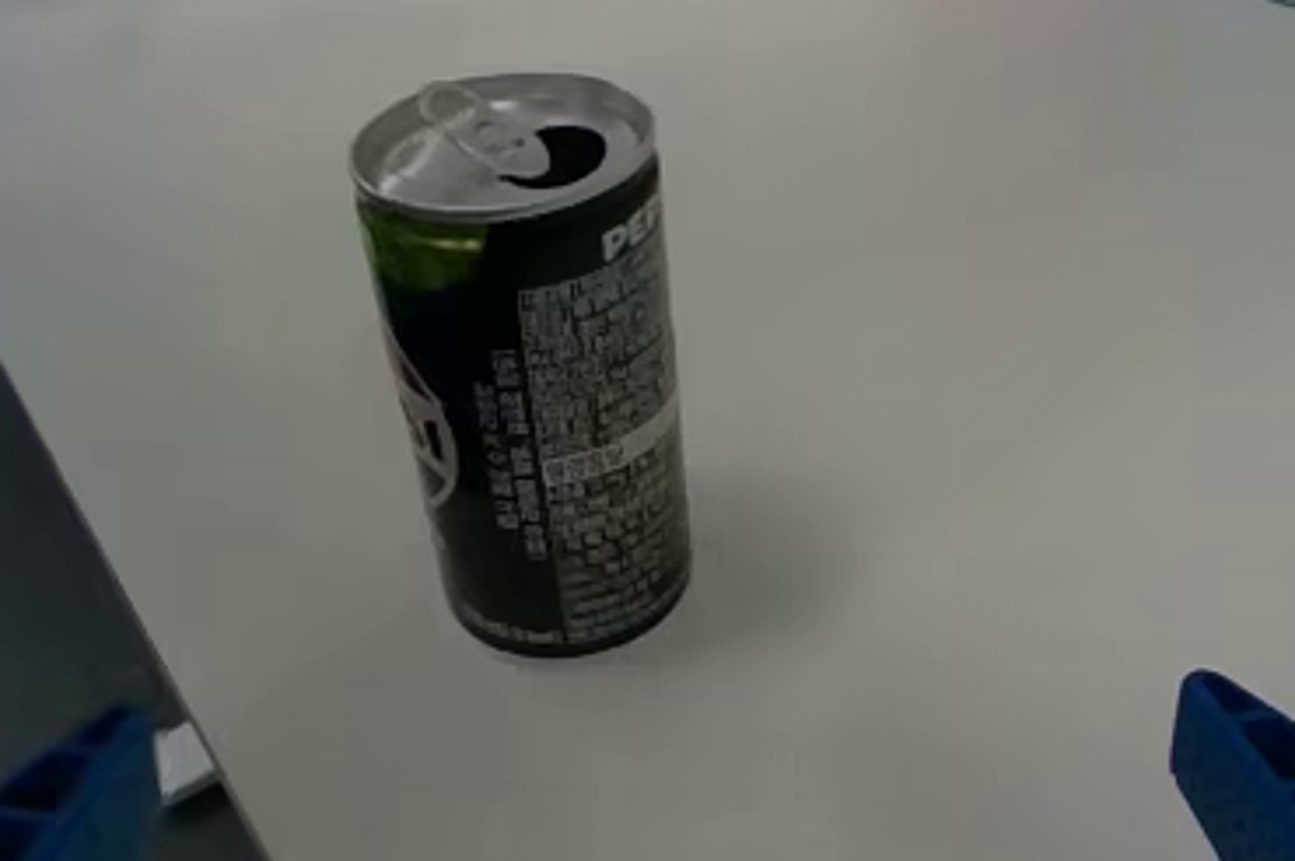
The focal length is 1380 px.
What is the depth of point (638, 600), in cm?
27.0
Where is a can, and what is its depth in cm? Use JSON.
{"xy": [526, 379], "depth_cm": 23.1}
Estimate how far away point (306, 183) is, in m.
0.45
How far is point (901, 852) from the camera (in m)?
0.23
